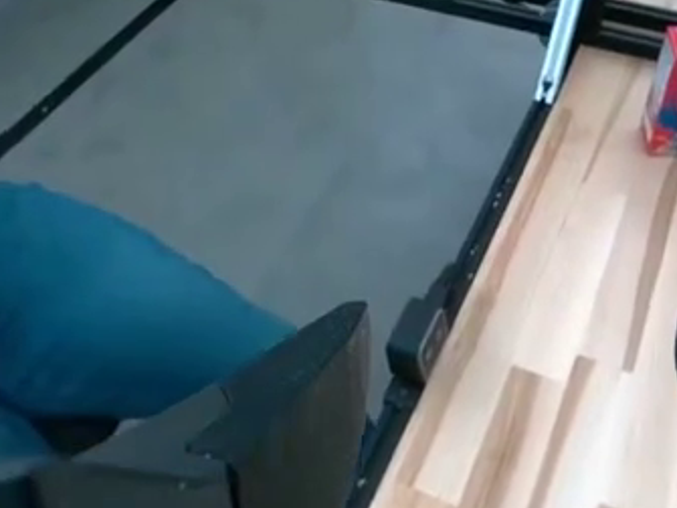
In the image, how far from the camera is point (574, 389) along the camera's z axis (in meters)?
0.476

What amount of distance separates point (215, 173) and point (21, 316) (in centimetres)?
129.8

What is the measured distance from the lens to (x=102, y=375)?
24.74 inches

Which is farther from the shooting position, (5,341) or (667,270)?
(5,341)

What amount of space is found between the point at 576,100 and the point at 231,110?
58.96 inches

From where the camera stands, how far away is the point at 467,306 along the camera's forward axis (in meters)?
0.535

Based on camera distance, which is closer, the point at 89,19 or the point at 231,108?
the point at 231,108

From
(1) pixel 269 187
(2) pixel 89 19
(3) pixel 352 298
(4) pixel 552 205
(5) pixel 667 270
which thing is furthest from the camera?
(2) pixel 89 19

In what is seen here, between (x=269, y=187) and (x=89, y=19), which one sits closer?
(x=269, y=187)

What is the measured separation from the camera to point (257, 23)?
7.481 ft

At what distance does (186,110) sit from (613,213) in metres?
1.684

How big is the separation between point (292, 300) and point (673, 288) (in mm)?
1144

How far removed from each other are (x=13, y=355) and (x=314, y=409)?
0.601 meters

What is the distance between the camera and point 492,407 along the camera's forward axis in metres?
0.480

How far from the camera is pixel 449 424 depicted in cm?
47.9

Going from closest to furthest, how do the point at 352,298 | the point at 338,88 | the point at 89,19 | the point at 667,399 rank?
1. the point at 667,399
2. the point at 352,298
3. the point at 338,88
4. the point at 89,19

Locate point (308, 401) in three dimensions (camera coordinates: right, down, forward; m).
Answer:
(-0.003, 0.017, 0.079)

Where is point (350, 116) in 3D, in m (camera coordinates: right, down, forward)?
(0.042, -0.403, 1.929)

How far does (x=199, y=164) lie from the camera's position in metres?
1.907

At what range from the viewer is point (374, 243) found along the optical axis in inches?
64.70

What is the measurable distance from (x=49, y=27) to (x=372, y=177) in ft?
4.513

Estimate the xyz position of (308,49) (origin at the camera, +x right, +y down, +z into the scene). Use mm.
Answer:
(-91, -664, 2151)

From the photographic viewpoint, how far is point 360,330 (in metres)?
0.099
